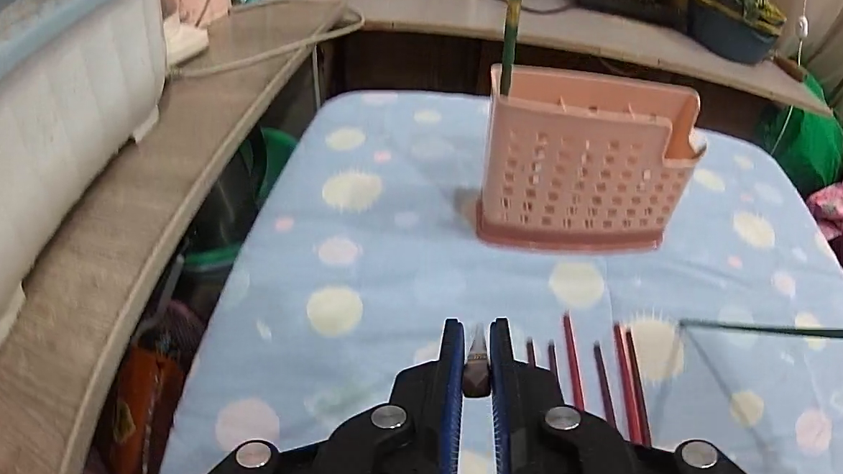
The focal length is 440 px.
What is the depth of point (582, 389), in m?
0.305
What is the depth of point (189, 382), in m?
0.268
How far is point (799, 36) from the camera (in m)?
0.839
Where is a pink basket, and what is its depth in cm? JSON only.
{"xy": [592, 160], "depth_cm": 33.6}
